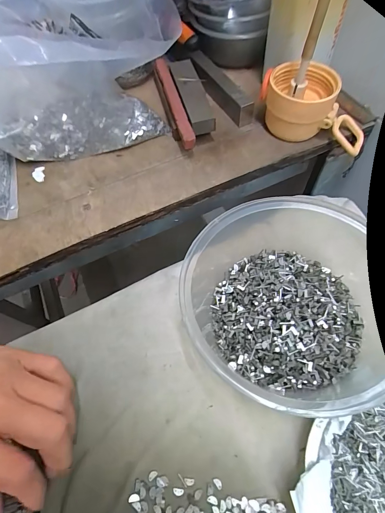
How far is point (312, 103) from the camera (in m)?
0.271
